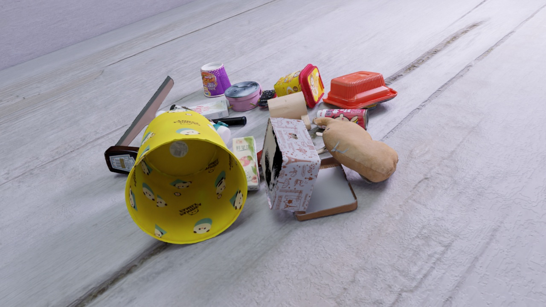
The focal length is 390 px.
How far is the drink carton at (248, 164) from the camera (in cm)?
91.2
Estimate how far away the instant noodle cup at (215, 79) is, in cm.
141.4
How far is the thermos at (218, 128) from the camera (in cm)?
109.4
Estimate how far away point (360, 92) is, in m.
1.101
